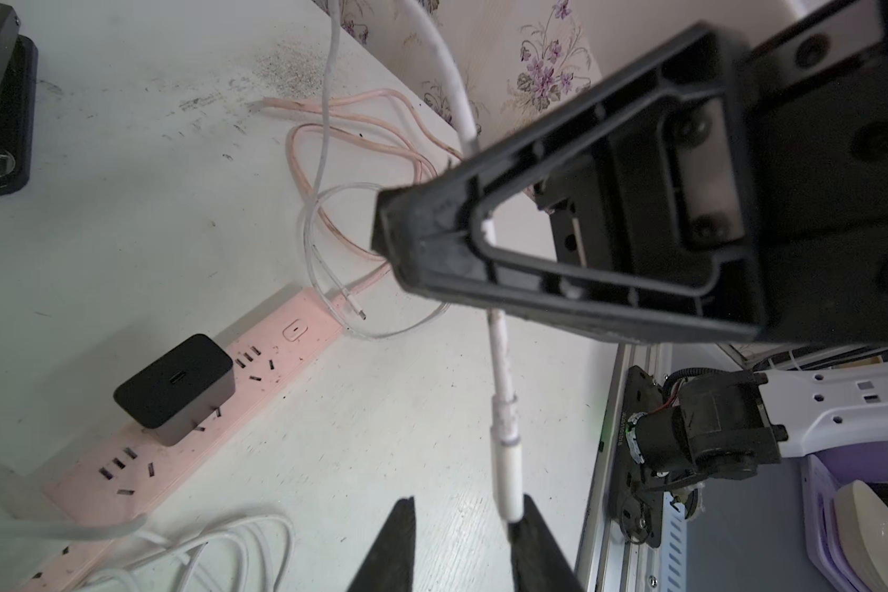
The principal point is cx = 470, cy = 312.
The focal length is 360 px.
> Please report the offset of the black charger from the fingertips as a signed x, y, z triple in m along the camera axes x right, y up, z forward.
-0.151, 0.012, 0.094
> Suppose the fingertips of the gripper sit at the origin. Along the camera axes, x right, y up, z forward, where is the pink power strip, in m?
-0.194, -0.037, 0.106
